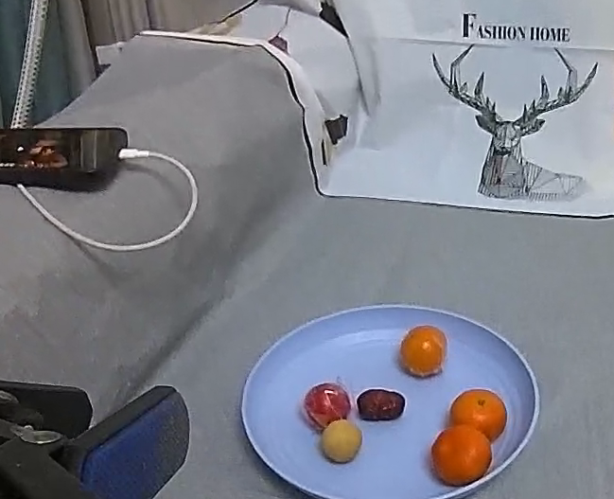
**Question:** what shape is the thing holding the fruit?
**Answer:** round with a raised rim

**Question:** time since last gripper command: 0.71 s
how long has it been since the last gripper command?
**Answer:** it's been 0.71 s since the last gripper command.

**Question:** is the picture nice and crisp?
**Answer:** not really, it's a bit soft and grainy, though you can still make things out.

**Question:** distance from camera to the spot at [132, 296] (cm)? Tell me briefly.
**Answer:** 51.0 cm from the camera.

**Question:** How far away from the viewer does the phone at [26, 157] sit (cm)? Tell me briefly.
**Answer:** The camera is 51.2 cm from the phone at [26, 157].

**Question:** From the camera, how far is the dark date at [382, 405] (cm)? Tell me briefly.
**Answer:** It's roughly 47.2 cm from the lens.

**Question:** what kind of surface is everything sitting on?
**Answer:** it's all on a surface covered with plain grey fabric.

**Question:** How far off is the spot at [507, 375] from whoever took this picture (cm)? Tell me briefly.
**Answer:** It's roughly 48.4 cm from the lens.

